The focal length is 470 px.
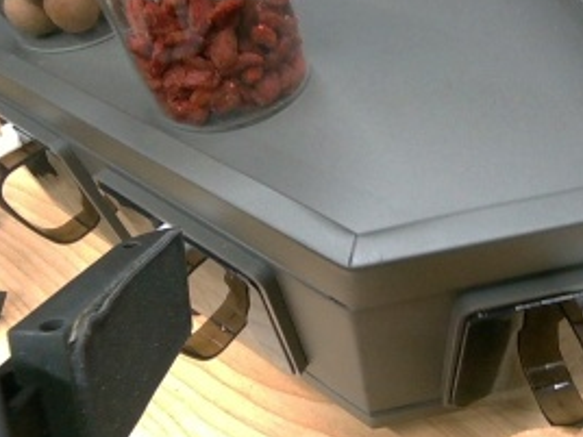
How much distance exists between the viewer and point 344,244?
0.108 m

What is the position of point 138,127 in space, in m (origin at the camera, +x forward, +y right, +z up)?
(0.149, -0.046, 0.028)

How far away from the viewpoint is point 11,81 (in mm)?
183

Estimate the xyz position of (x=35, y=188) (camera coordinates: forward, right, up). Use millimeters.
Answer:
(371, -186, 22)

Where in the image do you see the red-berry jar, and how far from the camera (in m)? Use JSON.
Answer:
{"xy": [214, 55], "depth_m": 0.152}

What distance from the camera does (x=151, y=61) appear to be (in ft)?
0.520

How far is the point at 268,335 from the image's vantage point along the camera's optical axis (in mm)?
186

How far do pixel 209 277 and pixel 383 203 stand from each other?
75 millimetres

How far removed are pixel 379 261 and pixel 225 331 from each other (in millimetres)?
119

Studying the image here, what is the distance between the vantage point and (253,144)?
0.544 ft

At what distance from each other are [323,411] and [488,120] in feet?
0.525

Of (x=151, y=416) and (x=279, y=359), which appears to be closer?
(x=279, y=359)

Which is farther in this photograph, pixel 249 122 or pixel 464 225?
pixel 249 122

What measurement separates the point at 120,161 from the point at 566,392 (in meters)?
0.175

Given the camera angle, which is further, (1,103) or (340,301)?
(1,103)

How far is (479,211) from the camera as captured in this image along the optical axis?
0.107 metres

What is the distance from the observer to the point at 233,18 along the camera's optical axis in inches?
5.73

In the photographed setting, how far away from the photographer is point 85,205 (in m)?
0.230
